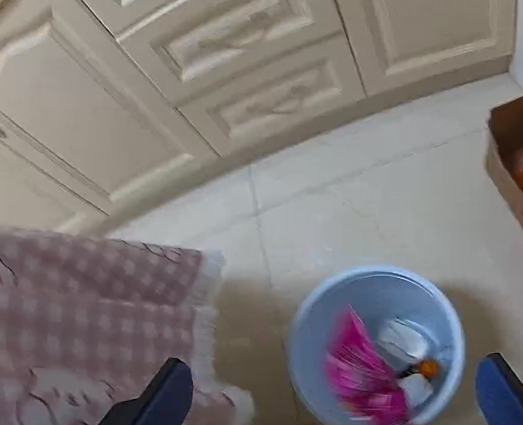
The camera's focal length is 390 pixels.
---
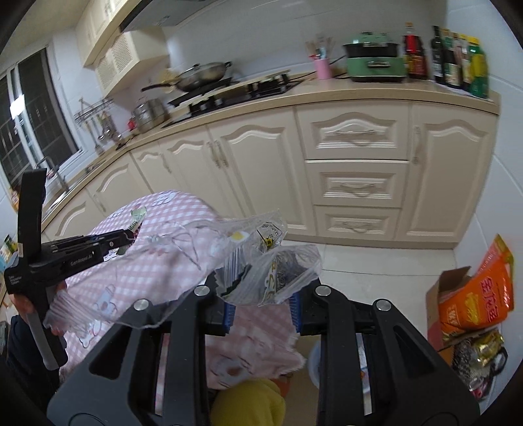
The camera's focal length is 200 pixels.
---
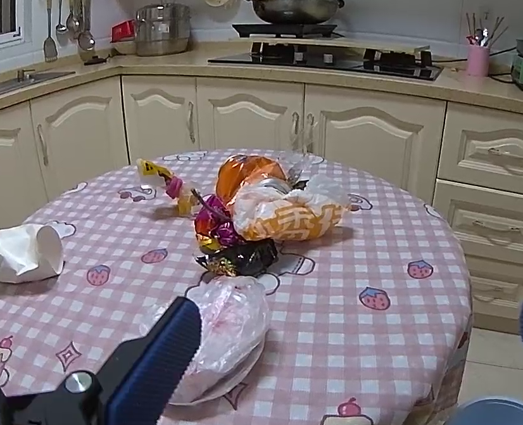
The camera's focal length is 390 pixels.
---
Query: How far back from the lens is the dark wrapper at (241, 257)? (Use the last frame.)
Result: approximately 37.9 centimeters
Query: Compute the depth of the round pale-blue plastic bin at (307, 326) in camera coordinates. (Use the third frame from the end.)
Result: approximately 55.5 centimeters
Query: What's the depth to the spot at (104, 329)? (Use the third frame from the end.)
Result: approximately 29.8 centimeters
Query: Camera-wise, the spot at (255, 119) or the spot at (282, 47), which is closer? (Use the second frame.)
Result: the spot at (255, 119)
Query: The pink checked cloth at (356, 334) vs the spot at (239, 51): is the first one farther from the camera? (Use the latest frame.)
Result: no
